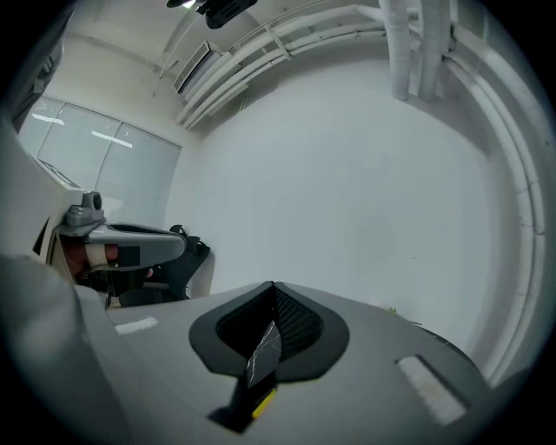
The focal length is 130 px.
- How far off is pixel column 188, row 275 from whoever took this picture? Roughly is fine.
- approximately 0.95 m
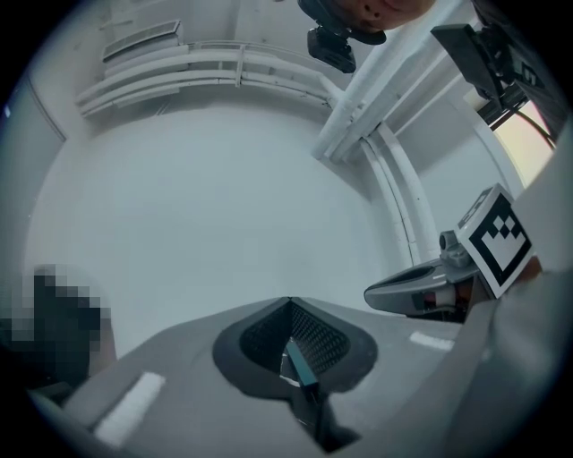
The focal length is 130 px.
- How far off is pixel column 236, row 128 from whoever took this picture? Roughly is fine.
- approximately 0.95 m
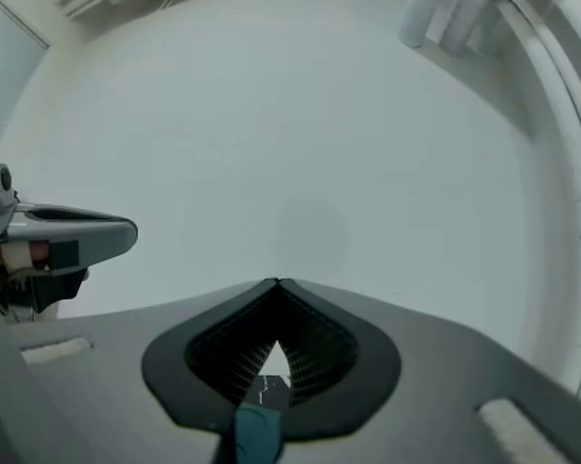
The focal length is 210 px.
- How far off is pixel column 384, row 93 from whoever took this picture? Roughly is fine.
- approximately 0.61 m
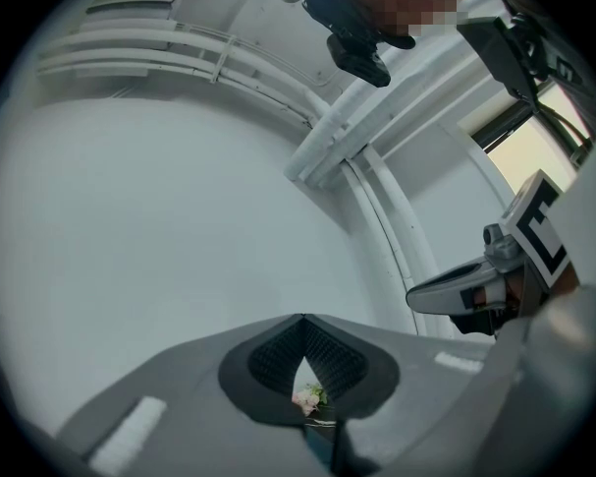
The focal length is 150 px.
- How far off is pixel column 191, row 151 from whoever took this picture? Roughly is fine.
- approximately 0.65 m
